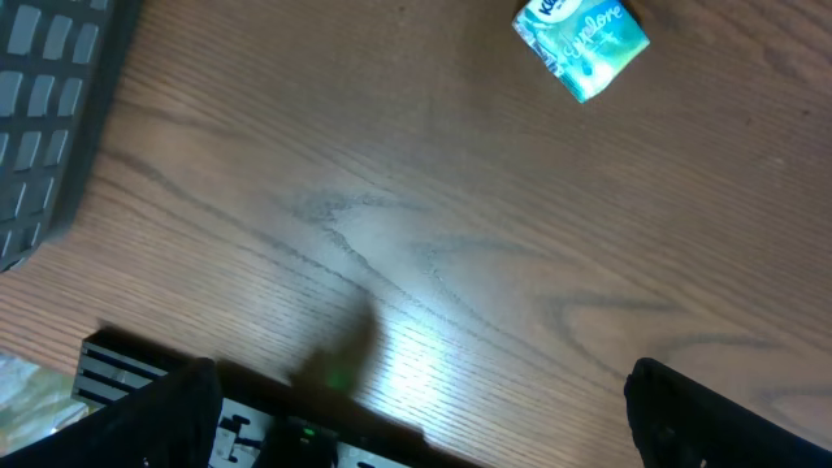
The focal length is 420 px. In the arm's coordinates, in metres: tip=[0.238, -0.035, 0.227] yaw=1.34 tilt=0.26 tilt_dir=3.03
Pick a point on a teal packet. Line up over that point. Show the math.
Teal packet: at (585, 37)
Going straight down, the gripper lands at: (427, 216)
Gap right in the picture ≈ 0.100 m
Gap up in the picture ≈ 0.124 m
Picture right, in the arm's axes = (cos(yaw), sin(yaw)) = (cos(1.34), sin(1.34)) = (0.229, 0.973)
Picture up, in the arm's axes = (-sin(yaw), cos(yaw)) = (-0.973, 0.229)
Move = gap right × picture right + gap up × picture up = 0.100 × (0.229, 0.973) + 0.124 × (-0.973, 0.229) = (-0.098, 0.126) m
Target = tip + move = (0.238, -0.035) + (-0.098, 0.126) = (0.140, 0.091) m
Distance to move = √((-0.098)² + 0.126²) = 0.160 m
Lined up before moving (within 0.02 m)? 0.160 ≥ 0.02, so no
